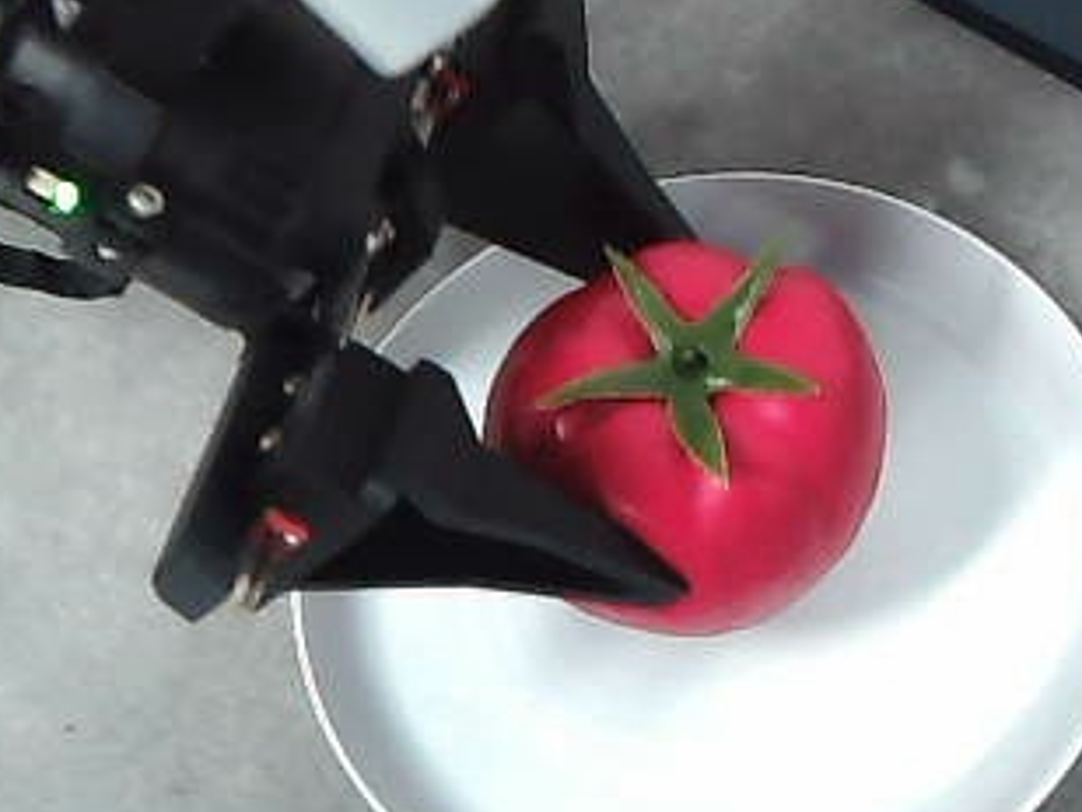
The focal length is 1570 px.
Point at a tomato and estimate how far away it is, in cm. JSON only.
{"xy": [702, 393], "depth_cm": 28.9}
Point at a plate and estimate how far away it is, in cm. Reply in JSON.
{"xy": [639, 789], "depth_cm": 34.7}
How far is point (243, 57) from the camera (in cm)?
24.8
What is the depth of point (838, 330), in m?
0.297
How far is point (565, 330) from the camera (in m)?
0.310
